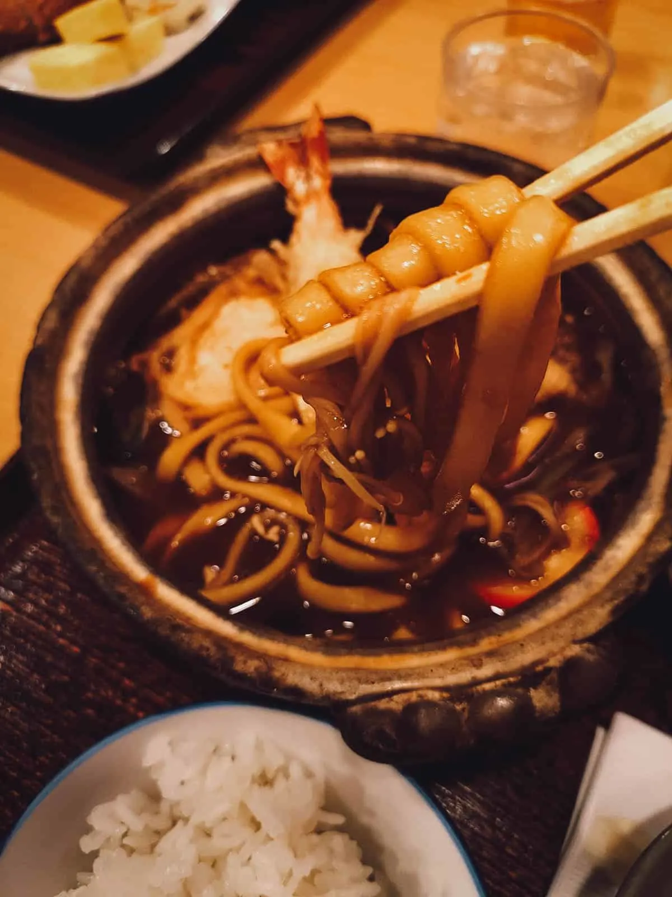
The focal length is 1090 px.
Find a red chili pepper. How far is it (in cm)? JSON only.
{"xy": [552, 564], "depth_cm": 34.7}
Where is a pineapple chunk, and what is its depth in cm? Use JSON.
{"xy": [77, 66], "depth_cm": 45.5}
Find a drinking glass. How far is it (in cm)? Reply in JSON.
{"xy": [523, 83], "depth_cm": 49.2}
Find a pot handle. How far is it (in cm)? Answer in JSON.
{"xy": [480, 708], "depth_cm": 28.5}
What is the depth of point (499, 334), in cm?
27.8
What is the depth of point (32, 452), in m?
0.328
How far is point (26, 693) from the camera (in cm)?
35.2
